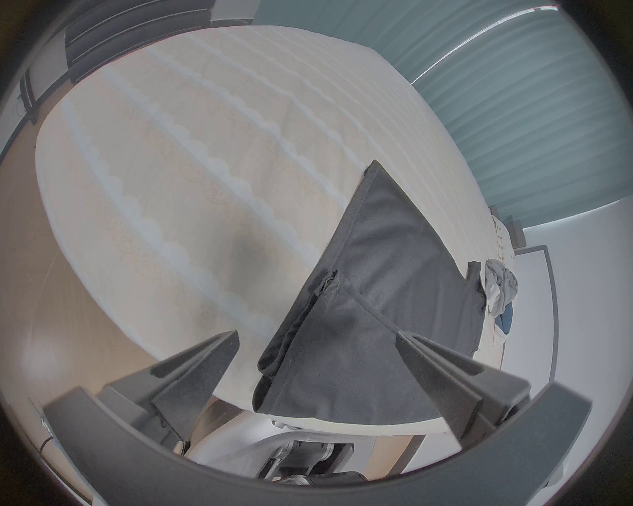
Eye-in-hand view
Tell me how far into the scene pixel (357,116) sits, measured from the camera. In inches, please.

about 10.0 in

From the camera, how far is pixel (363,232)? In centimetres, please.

about 19.4 cm

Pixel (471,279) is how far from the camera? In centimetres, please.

about 35.9 cm

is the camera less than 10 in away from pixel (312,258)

yes

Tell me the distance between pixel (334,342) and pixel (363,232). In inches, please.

about 4.8 in

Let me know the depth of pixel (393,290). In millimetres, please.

about 202 mm

